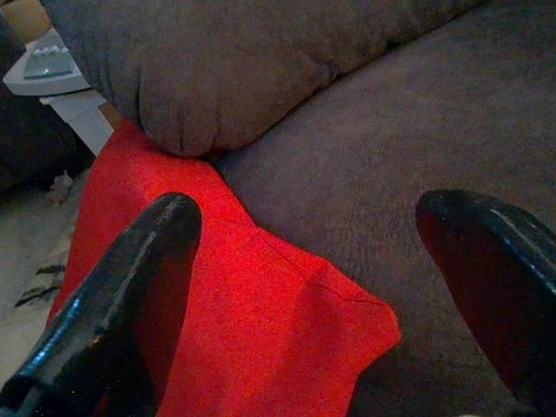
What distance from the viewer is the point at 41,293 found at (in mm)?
757

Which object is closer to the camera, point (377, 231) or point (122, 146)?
point (377, 231)

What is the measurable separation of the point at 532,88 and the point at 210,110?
228 mm

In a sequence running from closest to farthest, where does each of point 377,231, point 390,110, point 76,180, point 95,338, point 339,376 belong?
1. point 95,338
2. point 339,376
3. point 377,231
4. point 390,110
5. point 76,180

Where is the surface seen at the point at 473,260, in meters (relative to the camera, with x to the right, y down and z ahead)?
(0.045, 0.013, 0.080)

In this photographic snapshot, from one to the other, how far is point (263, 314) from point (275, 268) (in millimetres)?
29

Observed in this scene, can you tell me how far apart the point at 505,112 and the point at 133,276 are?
0.255 meters

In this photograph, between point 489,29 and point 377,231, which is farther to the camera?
point 489,29

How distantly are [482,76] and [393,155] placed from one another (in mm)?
104

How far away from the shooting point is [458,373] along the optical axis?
15.9 centimetres

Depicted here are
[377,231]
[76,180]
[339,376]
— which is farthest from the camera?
[76,180]

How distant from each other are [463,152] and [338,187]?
0.081 meters

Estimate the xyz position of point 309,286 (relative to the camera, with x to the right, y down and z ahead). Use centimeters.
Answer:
(1.8, 4.6, 19.4)

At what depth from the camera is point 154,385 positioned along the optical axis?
0.226 ft

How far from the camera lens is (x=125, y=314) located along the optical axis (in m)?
0.059

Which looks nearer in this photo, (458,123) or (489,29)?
(458,123)

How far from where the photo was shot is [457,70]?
274 millimetres

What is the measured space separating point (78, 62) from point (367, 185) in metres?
0.234

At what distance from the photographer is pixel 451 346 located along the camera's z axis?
16.2cm

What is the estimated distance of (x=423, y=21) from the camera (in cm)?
31.9

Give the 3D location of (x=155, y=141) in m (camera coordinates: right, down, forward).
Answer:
(-0.094, -0.048, 0.270)

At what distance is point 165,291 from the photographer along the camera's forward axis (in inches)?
2.87

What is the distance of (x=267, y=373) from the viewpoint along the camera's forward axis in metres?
0.163
